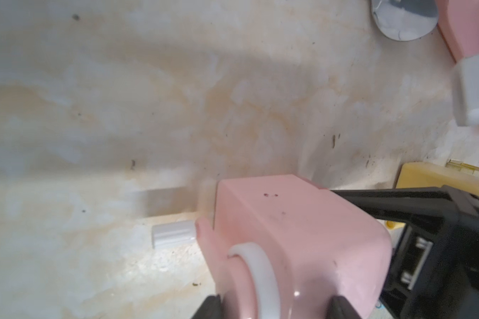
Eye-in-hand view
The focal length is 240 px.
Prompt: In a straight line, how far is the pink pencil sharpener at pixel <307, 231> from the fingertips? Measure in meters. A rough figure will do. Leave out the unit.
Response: 0.03

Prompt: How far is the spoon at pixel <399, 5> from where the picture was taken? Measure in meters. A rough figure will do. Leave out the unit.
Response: 0.15

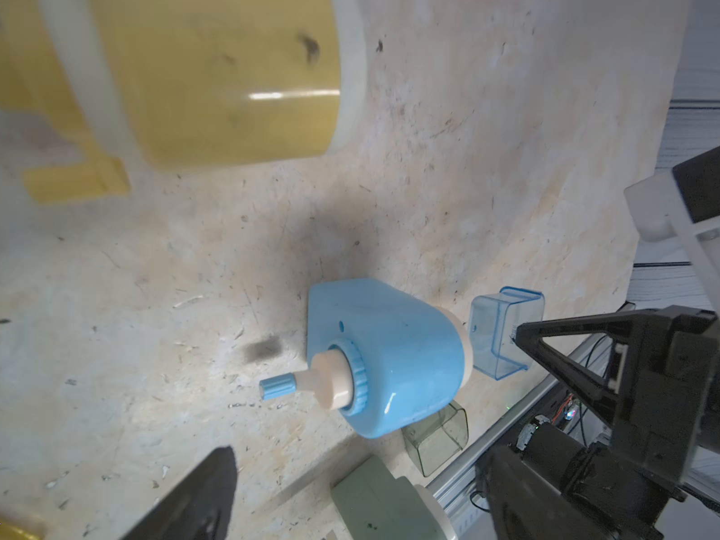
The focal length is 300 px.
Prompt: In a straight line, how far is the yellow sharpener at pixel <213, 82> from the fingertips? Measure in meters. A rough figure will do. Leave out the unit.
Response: 0.10

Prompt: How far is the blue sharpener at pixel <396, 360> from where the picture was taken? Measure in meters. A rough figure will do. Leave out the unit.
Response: 0.14

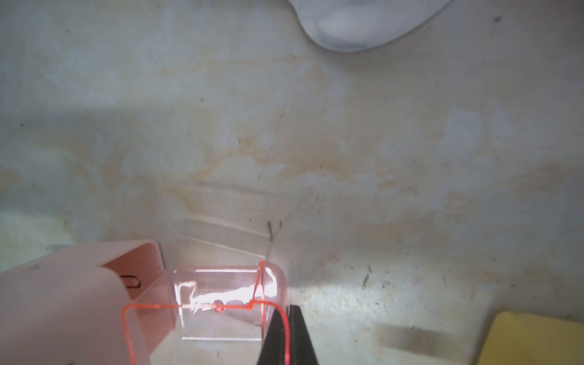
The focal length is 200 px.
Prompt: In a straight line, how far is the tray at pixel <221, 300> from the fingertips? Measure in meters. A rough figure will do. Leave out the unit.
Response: 0.05

